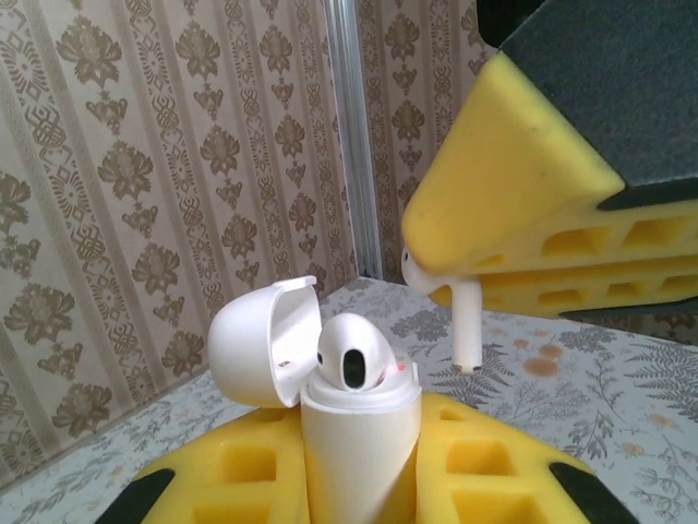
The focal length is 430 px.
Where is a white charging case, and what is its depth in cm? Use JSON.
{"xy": [356, 449], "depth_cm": 6.4}
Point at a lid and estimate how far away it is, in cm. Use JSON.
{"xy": [262, 343], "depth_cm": 6.6}
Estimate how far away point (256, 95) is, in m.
0.667
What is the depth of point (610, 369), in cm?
51.5
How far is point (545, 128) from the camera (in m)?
0.064
